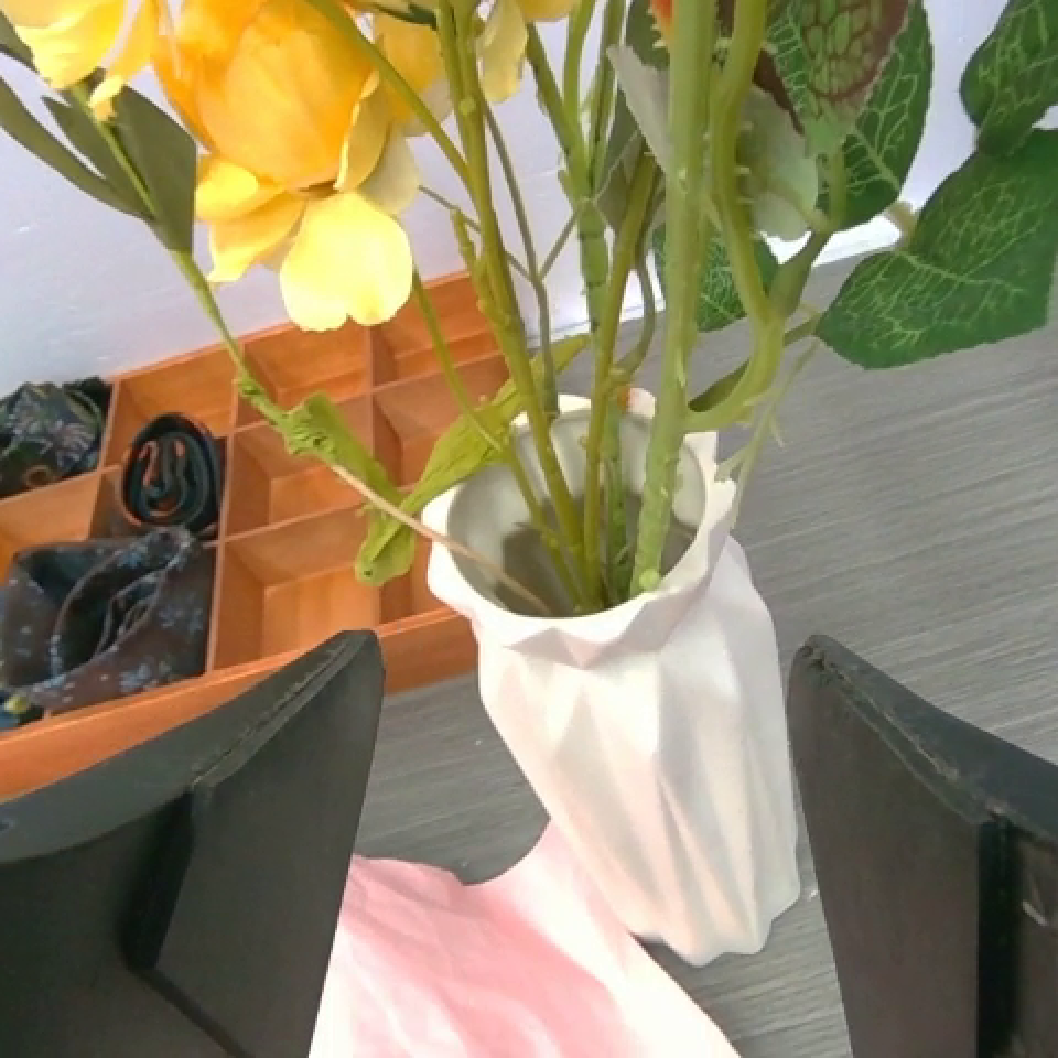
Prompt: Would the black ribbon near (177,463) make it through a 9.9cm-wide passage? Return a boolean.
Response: true

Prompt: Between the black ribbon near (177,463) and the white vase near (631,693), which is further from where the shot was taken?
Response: the black ribbon

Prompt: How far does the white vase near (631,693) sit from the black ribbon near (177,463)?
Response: 39cm

